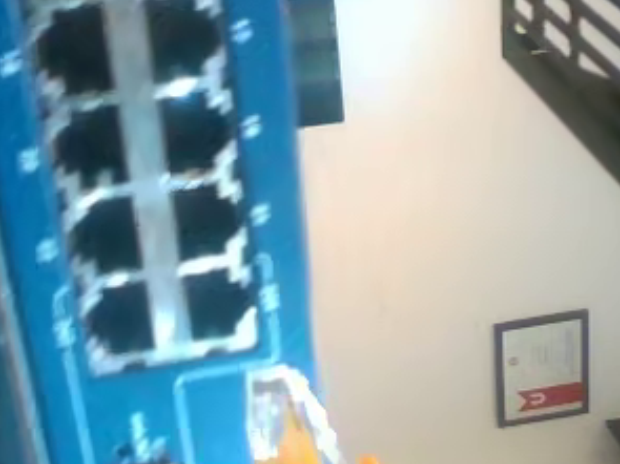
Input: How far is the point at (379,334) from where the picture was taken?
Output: 11ft
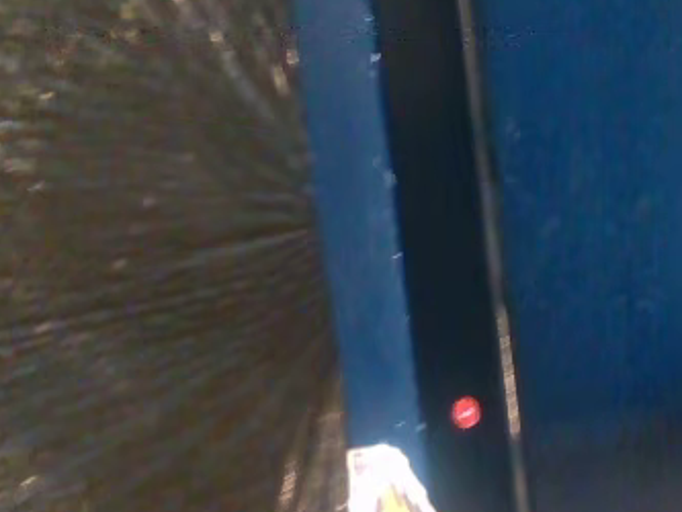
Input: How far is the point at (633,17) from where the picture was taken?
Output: 2ft
